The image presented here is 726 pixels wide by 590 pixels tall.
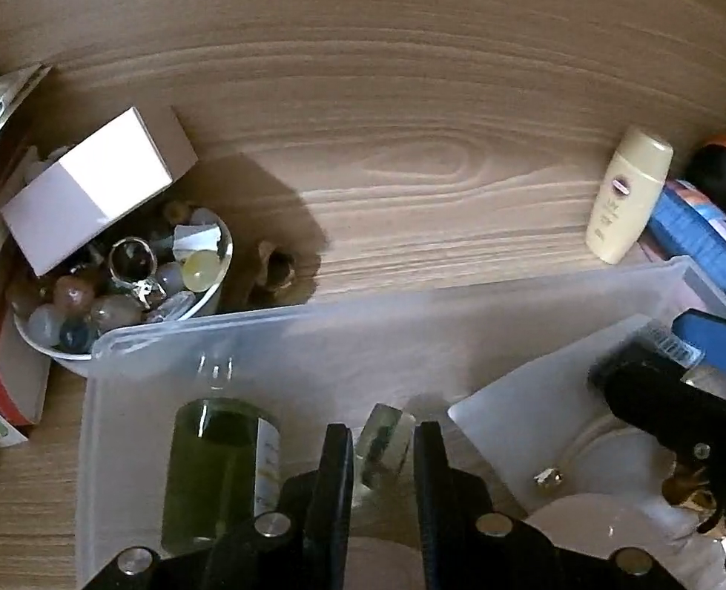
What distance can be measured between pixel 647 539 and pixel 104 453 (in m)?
0.16

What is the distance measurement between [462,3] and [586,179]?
17.3cm

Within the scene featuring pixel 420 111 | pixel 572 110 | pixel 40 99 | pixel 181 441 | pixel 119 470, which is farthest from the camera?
pixel 572 110

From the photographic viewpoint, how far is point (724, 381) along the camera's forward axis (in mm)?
142

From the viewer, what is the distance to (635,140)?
0.26m

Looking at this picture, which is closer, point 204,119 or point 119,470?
point 119,470

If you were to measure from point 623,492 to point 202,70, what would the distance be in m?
0.25

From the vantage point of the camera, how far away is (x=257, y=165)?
237 mm

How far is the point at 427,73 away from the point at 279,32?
0.08m

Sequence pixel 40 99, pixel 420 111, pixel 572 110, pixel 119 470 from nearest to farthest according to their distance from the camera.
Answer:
pixel 119 470
pixel 40 99
pixel 420 111
pixel 572 110

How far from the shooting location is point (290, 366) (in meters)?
0.16

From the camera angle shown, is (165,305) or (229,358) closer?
(229,358)

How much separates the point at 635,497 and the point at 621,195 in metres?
0.23

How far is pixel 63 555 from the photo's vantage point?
5.25 inches

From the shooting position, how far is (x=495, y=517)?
0.244 ft

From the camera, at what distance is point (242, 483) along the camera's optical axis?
5.15 inches

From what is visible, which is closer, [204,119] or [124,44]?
[124,44]

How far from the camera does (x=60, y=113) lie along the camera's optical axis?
177 millimetres

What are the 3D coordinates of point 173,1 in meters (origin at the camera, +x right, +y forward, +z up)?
(-0.089, 0.164, 0.137)

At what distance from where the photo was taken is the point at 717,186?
26.3cm

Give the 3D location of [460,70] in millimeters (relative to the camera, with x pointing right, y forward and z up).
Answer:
(54, 230, 127)

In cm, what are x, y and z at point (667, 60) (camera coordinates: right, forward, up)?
(22.1, 24.7, 17.9)

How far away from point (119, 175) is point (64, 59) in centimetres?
9.1
